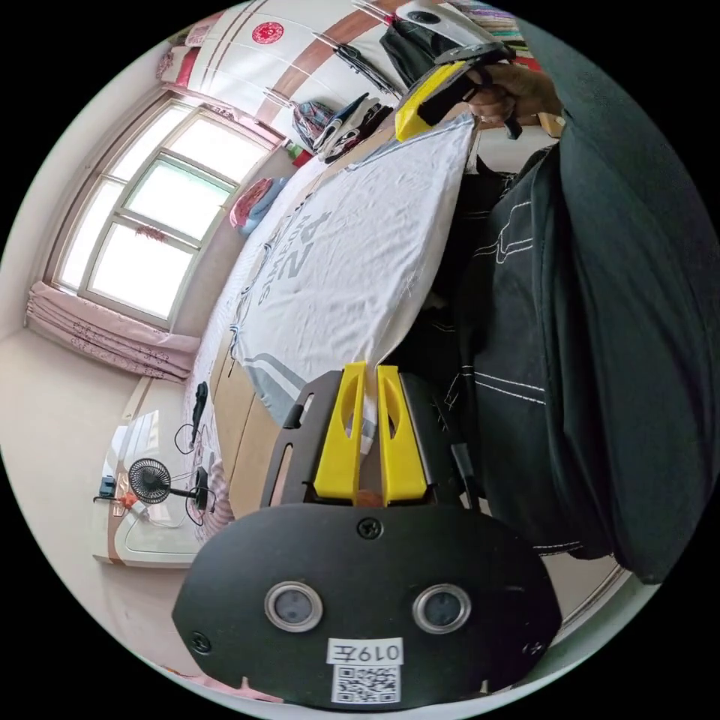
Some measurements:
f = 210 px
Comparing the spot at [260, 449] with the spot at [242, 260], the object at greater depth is the spot at [242, 260].
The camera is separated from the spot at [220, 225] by 214 cm.
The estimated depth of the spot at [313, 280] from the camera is 43 cm.
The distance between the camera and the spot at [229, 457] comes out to 54 cm.
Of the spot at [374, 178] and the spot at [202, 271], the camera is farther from the spot at [202, 271].
